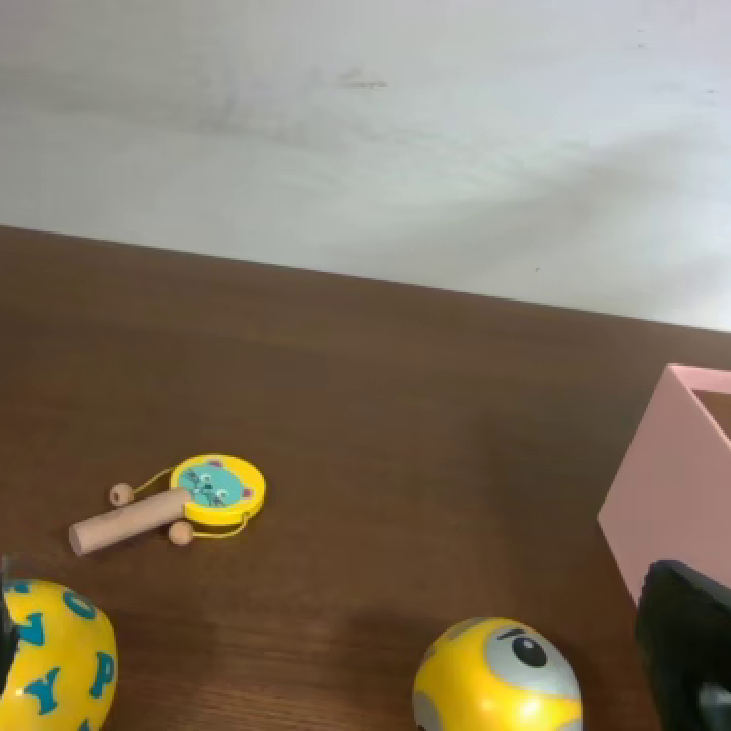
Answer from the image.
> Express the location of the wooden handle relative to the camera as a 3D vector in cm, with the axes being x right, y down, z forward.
(-10.3, 7.4, 30.2)
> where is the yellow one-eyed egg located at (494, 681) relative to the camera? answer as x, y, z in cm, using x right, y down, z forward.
(5.3, 10.3, 21.5)
